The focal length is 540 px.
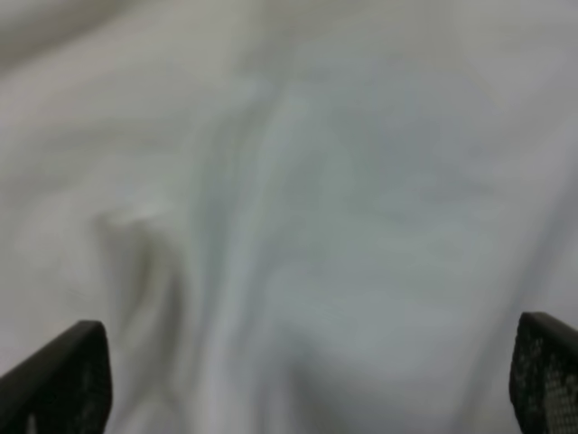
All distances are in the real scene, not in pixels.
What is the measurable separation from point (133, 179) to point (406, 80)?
0.327 feet

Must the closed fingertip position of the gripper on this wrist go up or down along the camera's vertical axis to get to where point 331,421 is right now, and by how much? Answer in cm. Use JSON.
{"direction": "down", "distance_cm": 4.5}

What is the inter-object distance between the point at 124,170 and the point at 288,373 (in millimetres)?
95

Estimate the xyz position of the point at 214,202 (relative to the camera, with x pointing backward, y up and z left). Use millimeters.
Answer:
(-190, 6, 25)

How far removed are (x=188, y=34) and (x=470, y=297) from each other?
0.135m

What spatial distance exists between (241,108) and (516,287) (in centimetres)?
11.9

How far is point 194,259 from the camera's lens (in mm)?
194

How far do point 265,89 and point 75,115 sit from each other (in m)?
0.065

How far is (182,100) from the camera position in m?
0.188

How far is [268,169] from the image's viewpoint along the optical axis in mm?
192

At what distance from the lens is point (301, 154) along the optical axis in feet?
0.627

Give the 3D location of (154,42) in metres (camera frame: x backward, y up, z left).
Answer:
(-0.184, 0.059, 0.044)

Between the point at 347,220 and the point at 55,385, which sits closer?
the point at 55,385

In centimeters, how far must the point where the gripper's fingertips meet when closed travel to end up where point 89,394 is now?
4.6

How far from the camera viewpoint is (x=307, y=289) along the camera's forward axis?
0.645 ft

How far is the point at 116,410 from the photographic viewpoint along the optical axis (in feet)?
0.678

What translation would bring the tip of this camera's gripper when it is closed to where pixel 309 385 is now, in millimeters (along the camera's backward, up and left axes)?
(-86, -31, -4)

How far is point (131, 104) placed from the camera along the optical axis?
7.34 inches

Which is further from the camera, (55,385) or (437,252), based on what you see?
(437,252)

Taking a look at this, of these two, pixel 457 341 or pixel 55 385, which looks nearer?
pixel 55 385

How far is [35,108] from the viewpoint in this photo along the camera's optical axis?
18.4cm

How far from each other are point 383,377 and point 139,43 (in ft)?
0.483

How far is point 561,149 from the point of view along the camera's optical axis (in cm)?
19.2

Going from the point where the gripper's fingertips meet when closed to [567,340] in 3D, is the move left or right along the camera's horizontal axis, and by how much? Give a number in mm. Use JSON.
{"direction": "right", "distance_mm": 47}

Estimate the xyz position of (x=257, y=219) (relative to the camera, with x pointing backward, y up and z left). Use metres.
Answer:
(-0.191, 0.000, 0.010)
